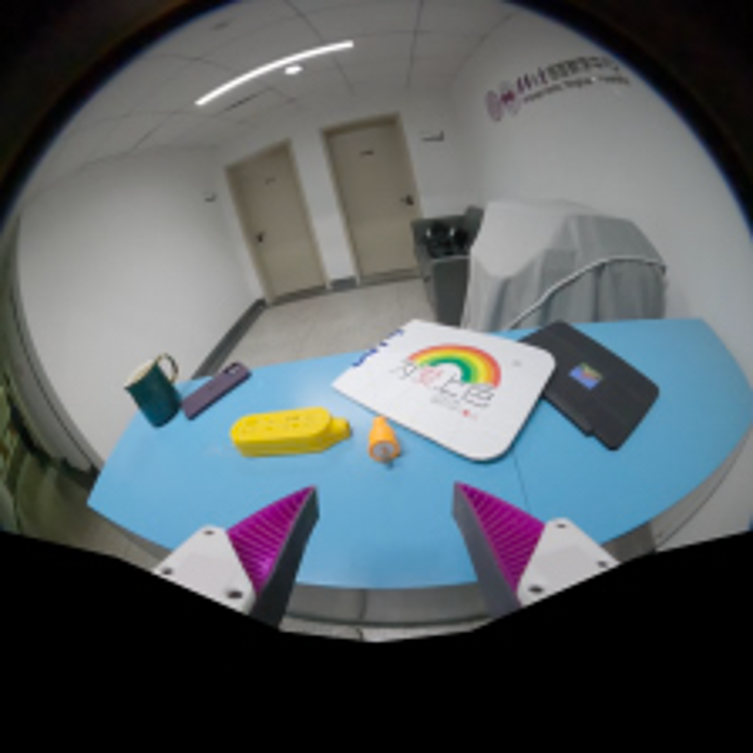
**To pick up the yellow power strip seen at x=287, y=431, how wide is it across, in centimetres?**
Roughly 5.4 centimetres.

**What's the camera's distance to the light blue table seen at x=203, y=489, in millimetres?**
Close to 340 millimetres.

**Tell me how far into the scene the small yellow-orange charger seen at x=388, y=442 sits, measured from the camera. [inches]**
Maybe 12.6 inches.

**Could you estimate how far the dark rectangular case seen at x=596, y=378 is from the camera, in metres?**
It's about 0.339 metres away.

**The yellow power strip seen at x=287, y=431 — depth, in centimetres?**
Its depth is about 35.8 centimetres.

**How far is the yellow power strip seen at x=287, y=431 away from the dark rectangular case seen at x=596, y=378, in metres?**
My estimate is 0.439 metres.

